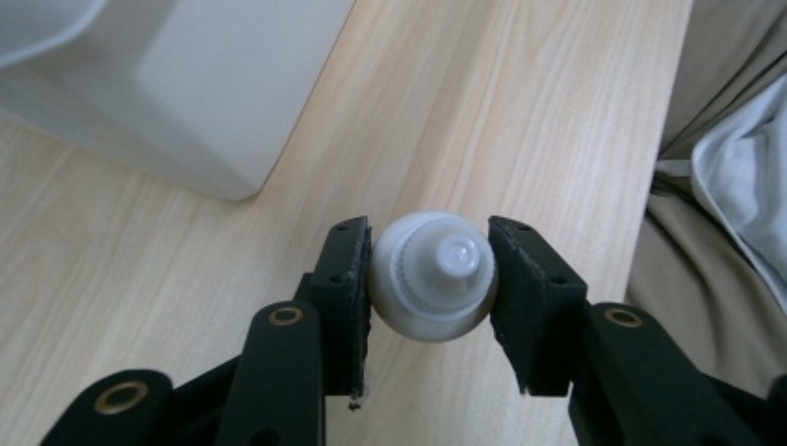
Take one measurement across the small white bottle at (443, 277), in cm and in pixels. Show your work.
Real size ≈ 2.9 cm
Edges: (370, 277), (496, 277)
Size in pixels = 496 - 370 = 126 px
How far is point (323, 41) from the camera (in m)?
0.184
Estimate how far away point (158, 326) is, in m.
0.171
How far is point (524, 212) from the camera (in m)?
0.179
